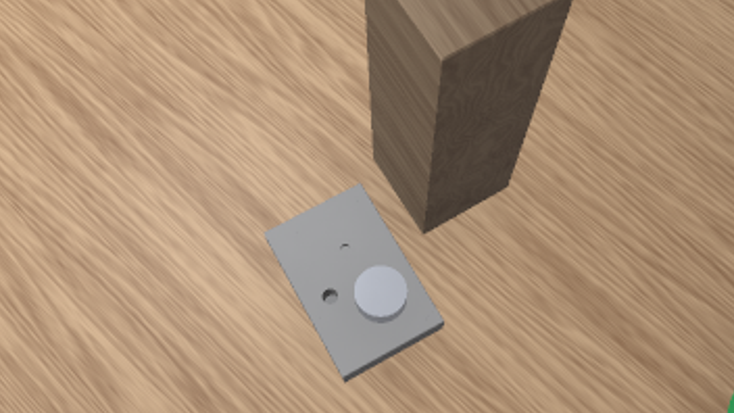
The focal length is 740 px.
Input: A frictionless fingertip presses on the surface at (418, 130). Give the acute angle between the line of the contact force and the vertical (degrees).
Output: 90
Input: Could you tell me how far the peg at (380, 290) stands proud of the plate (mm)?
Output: 14
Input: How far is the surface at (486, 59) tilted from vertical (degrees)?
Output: 0
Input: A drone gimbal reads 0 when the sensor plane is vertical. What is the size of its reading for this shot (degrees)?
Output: 67
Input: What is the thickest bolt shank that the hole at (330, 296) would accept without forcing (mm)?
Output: 9
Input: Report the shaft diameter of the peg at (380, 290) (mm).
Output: 29
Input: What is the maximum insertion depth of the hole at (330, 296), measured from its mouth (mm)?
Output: 12
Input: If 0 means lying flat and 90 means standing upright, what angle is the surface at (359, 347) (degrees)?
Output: 0
